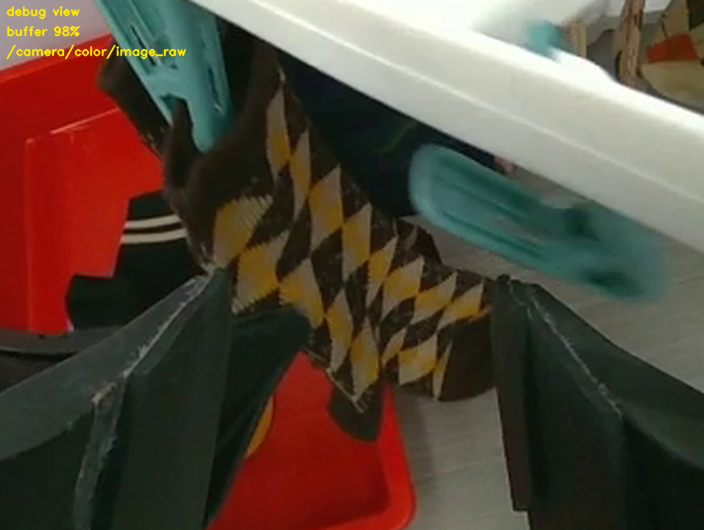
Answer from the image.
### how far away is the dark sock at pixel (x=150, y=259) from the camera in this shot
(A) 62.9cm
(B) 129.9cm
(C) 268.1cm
(A)

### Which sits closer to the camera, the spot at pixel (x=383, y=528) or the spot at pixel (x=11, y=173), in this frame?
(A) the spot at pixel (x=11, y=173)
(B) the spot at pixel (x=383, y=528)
(B)

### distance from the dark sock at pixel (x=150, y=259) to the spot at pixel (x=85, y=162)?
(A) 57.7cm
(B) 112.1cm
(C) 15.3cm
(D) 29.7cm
(C)

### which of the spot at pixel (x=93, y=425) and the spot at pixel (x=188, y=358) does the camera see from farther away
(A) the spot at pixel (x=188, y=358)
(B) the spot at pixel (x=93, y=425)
(A)

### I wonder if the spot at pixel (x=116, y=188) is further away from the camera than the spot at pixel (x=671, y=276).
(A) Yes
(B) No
(A)

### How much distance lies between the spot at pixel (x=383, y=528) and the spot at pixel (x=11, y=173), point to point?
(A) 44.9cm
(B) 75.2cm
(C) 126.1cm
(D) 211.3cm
(A)

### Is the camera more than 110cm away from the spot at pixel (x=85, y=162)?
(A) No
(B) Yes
(A)

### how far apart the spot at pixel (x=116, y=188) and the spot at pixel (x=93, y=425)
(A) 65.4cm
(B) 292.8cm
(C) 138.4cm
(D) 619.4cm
(A)

